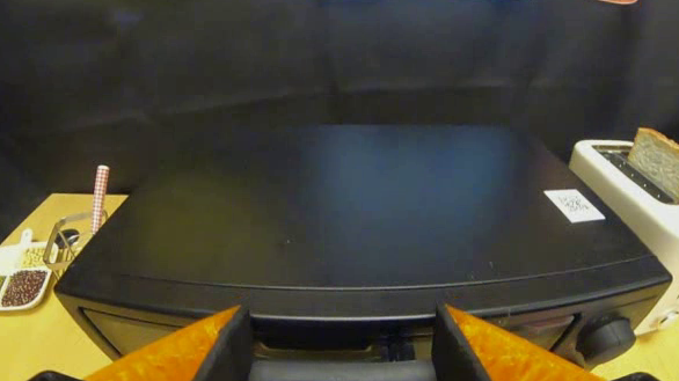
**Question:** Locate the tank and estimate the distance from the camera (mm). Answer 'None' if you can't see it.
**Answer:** None

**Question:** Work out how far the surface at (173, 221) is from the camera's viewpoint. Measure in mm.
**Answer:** About 197 millimetres.

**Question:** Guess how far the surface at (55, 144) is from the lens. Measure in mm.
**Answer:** About 493 millimetres.

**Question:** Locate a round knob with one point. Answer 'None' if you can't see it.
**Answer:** (605, 338)

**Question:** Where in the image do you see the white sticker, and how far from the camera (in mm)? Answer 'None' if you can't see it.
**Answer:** (574, 205), 201 millimetres

